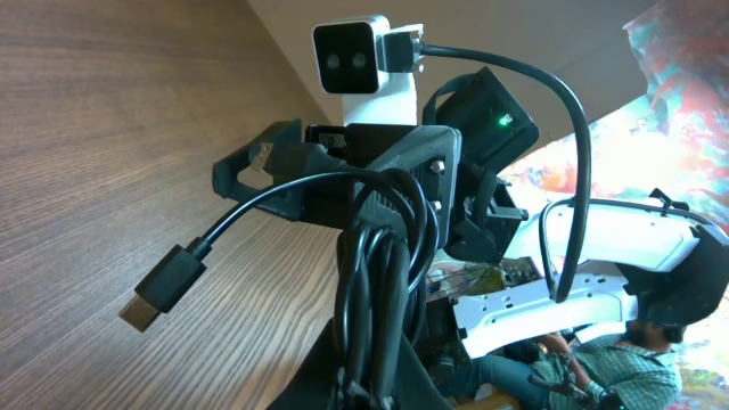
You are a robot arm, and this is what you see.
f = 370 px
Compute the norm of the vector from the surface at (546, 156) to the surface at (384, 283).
approximately 2.569 meters
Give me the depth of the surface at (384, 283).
approximately 0.084 meters
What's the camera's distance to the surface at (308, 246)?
approximately 0.575 meters
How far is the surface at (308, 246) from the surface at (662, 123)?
approximately 2.424 meters
